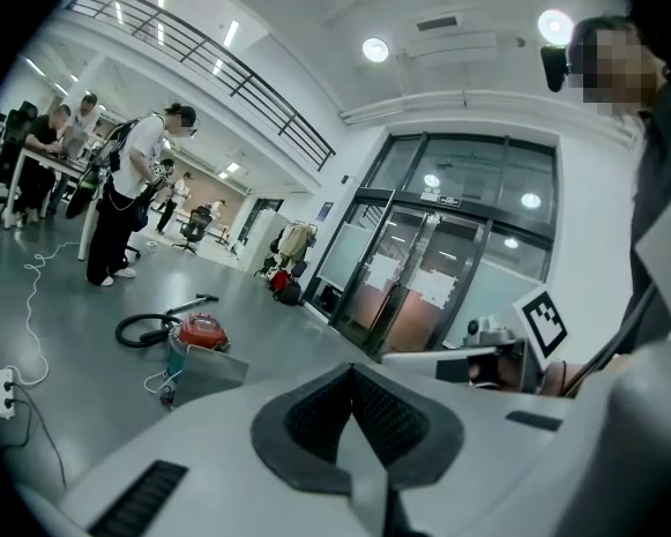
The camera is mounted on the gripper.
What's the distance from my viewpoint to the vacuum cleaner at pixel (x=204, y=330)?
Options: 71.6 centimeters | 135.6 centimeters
71.6 centimeters
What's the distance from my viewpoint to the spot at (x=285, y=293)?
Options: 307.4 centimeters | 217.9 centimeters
307.4 centimeters
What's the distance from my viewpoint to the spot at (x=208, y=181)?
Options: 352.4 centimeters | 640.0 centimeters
640.0 centimeters
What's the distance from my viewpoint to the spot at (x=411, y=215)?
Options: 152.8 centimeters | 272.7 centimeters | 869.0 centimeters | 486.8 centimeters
272.7 centimeters
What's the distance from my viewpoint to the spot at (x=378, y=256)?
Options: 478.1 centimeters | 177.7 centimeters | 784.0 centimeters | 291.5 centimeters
291.5 centimeters
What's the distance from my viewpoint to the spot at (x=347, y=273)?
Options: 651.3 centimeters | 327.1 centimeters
327.1 centimeters
